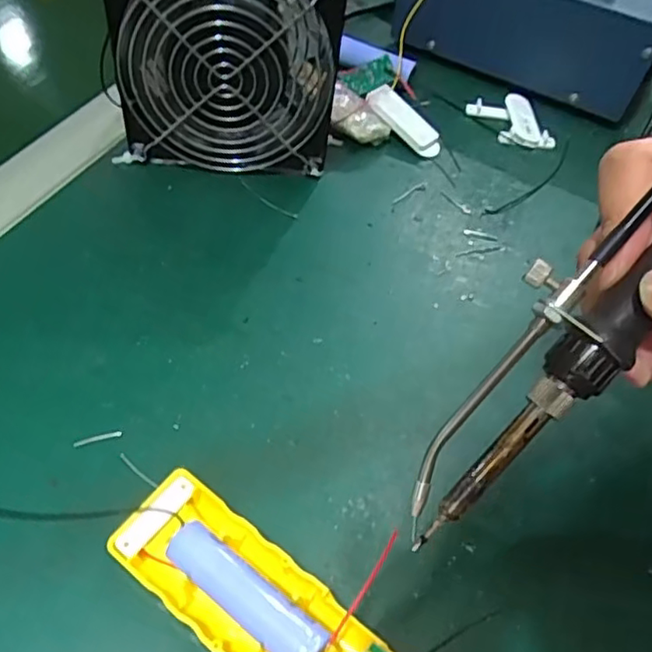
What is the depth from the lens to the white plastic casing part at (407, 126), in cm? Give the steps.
Opposite edges: (372, 90), (438, 154)
True size across the line of sight ≈ 6.0 cm
Apparent size = √((438 - 372)² + (154 - 90)²) = 92 px
Focal length ≈ 620 px
Distance from the camera = focal length · true size / apparent size = 620 · 6.0 / 92 = 40.4 cm
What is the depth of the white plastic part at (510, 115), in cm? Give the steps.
Opposite edges: (480, 98), (547, 150)
True size across the line of sight ≈ 5.8 cm
Apparent size = √((547 - 480)² + (150 - 98)²) = 85 px
Distance from the camera = focal length · true size / apparent size = 620 · 5.8 / 85 = 42.3 cm
